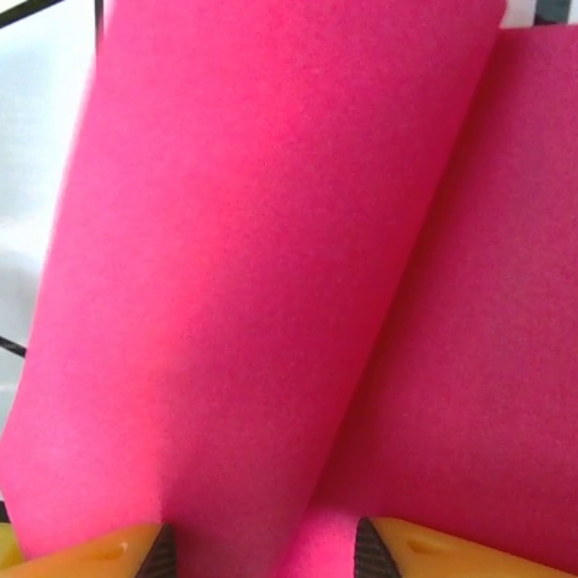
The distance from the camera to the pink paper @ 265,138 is seven centimetres.
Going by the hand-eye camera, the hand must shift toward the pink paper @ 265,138 up.
